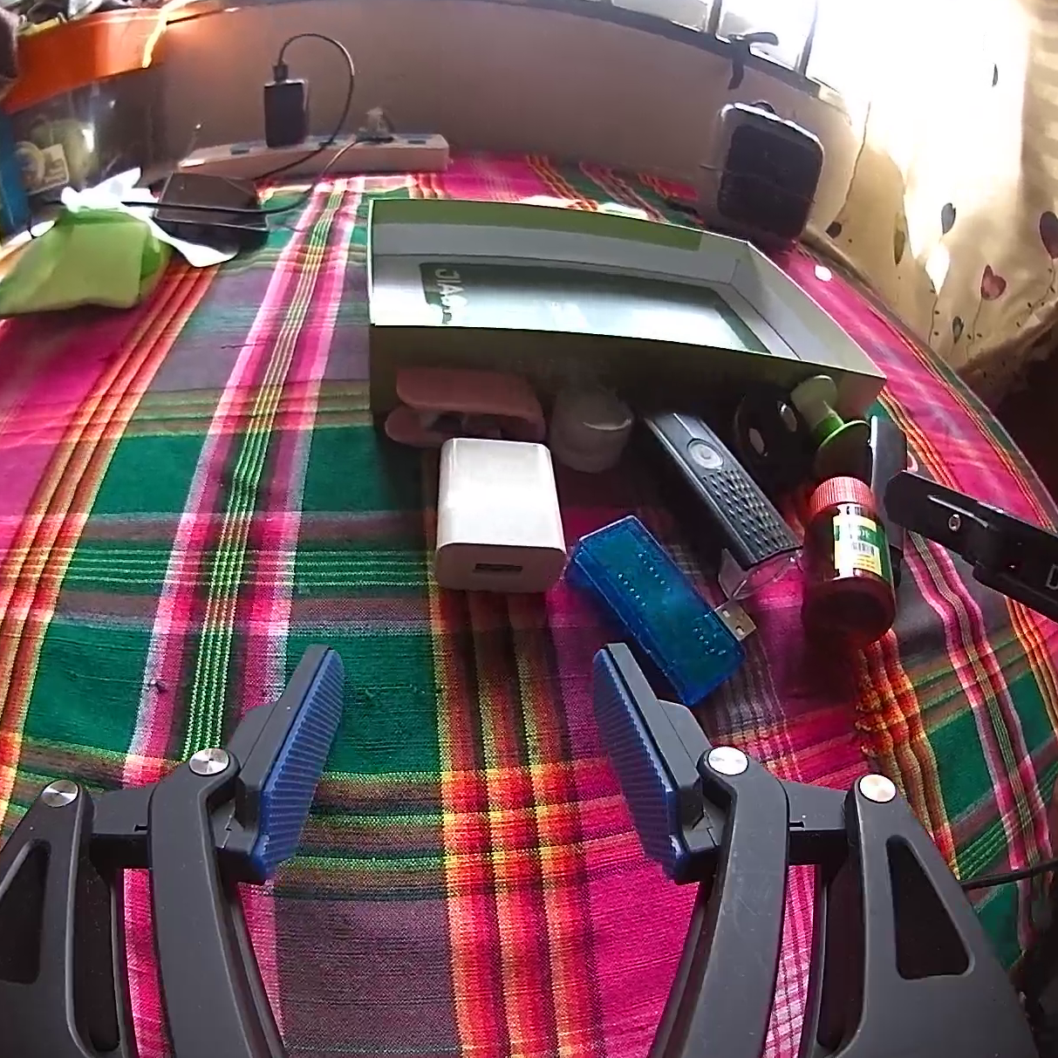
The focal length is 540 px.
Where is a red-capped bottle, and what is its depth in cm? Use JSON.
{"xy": [848, 556], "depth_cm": 12.7}
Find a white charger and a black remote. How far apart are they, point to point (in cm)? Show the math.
White charger: pixel (499, 512), depth: about 13.7 cm
Black remote: pixel (719, 492), depth: about 14.9 cm
Difference across the image: about 6.8 cm
Depth difference = 14.9 - 13.7 = 1.2 cm
Straight-line distance = sqrt(difference across the image^2 + depth difference^2) = sqrt(6.8^2 + 1.2^2) = 6.9 cm
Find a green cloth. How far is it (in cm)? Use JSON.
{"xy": [85, 259], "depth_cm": 19.8}
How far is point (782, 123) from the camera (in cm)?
32.7
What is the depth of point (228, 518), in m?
0.152
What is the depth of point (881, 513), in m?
0.163
